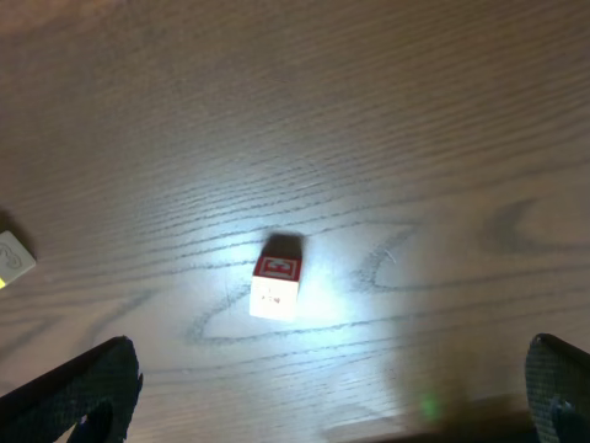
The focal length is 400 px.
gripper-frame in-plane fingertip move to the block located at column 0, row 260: left: 22 cm, down: 6 cm
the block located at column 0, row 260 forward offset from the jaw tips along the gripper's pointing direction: 15 cm
